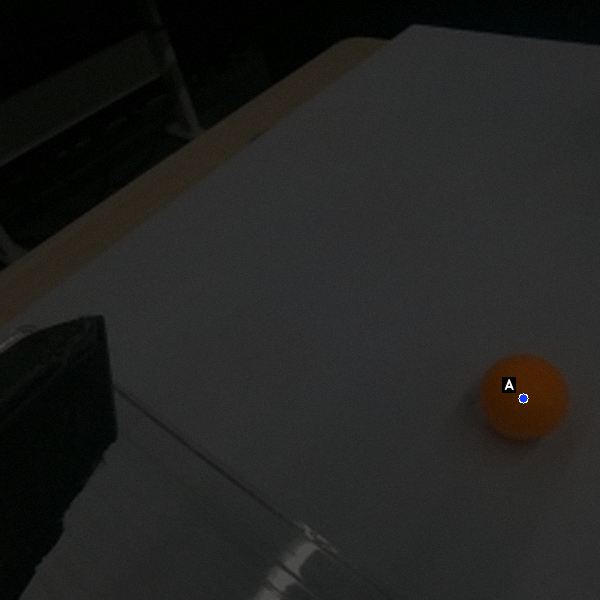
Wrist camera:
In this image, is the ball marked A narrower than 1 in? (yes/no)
No.
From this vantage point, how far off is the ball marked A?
Approx. 9.6 in.
